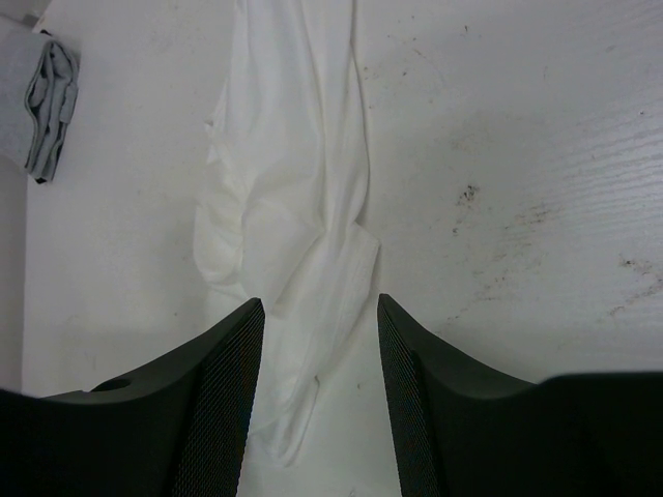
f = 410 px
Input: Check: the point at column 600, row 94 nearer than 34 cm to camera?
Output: Yes
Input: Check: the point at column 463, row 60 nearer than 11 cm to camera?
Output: No
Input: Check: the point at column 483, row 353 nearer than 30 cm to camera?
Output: Yes
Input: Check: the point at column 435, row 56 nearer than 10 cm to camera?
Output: No
